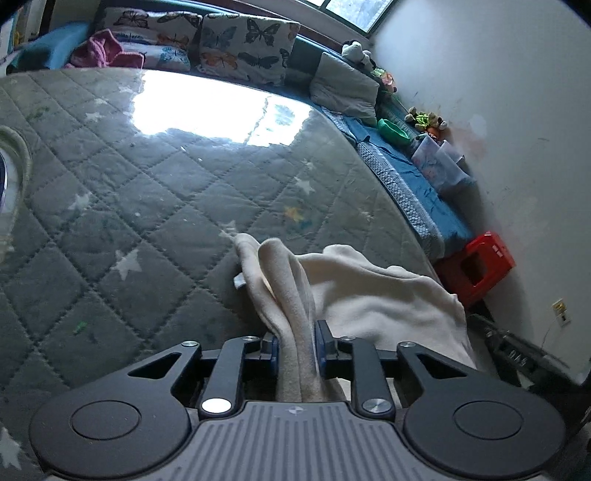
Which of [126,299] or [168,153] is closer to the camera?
[126,299]

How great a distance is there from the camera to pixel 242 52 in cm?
127.0

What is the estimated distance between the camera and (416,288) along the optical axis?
0.259 m

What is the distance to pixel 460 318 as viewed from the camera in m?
0.275

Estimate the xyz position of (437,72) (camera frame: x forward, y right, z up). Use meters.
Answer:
(1.687, 1.199, 1.593)

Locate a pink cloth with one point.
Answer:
(99, 50)

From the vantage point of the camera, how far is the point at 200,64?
1187 mm

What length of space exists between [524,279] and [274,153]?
6.209 feet

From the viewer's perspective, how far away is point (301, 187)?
0.308m

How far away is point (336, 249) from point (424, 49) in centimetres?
265.6

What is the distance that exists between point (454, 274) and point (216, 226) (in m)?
1.676

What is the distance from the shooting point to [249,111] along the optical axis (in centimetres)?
37.2

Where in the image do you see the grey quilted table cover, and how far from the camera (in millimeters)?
(147, 207), 193 millimeters

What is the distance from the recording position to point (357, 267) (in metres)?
0.215

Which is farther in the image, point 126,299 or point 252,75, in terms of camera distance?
point 252,75

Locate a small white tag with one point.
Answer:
(239, 282)

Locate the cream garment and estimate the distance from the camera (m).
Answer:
[376, 296], 0.221 m

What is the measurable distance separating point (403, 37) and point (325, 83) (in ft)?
4.075

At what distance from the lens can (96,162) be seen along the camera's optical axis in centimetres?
18.7

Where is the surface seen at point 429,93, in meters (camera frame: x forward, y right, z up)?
(1.807, 1.127, 1.417)

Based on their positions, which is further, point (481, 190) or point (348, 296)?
point (481, 190)
